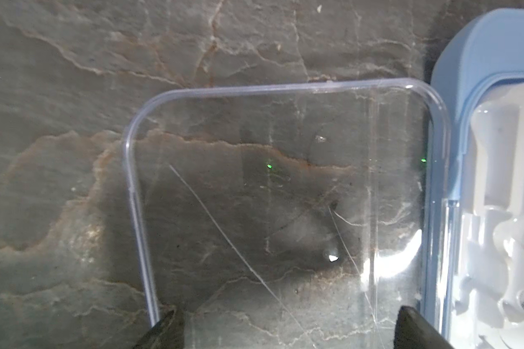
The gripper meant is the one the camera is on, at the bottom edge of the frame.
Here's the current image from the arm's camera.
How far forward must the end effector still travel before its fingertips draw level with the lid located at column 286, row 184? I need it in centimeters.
2.5 centimeters in the pointing direction.
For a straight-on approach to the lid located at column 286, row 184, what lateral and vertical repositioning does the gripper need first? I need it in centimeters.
Correction is 0.1 centimeters left and 3.9 centimeters up.
